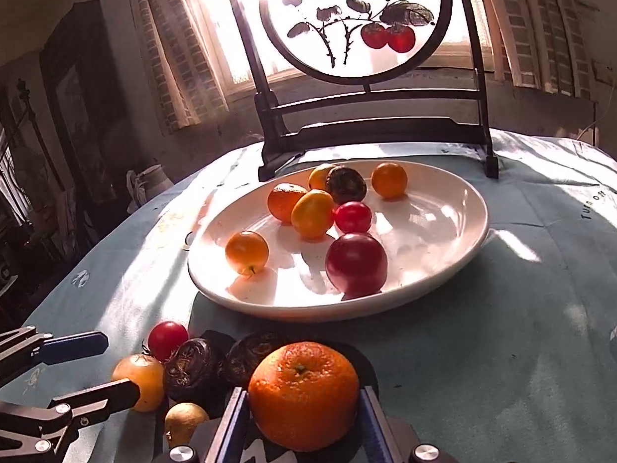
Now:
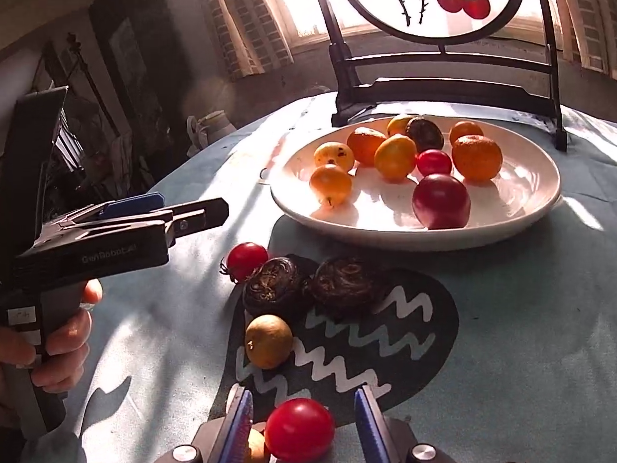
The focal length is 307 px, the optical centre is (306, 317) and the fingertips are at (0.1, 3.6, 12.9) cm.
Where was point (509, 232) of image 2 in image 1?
[433, 286]
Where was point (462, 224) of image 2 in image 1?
[379, 285]
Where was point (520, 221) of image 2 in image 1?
[444, 272]
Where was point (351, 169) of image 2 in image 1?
[271, 229]
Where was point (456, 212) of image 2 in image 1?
[372, 273]
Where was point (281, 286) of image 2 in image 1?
[196, 370]
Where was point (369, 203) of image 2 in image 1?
[289, 265]
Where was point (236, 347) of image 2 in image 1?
[161, 433]
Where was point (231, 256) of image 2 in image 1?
[152, 336]
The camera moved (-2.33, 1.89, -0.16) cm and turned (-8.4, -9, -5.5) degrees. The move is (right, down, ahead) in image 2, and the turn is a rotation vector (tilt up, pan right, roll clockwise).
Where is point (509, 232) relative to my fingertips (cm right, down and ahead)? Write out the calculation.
Same point in image 1: (433, 286)
Lens distortion: too large to triangulate
Estimated depth ~ 14.4 cm
Right of the camera ~ 11.8 cm
Down from the camera ~ -4.9 cm
From the fingertips = (right, down, depth) - fingertips = (11.8, -4.9, 14.4) - (0.1, 3.6, 12.9) = (11.7, -8.5, 1.5) cm
Is that point where the fingertips would close? no
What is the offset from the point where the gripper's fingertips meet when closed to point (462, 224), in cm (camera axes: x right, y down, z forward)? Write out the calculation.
Same point in image 1: (379, 285)
Lens distortion: too large to triangulate
Estimated depth ~ 16.6 cm
Right of the camera ~ 9.7 cm
Down from the camera ~ -5.8 cm
From the fingertips = (right, down, depth) - fingertips = (9.7, -5.8, 16.6) - (0.1, 3.6, 12.9) = (9.6, -9.4, 3.7) cm
Is that point where the fingertips would close? no
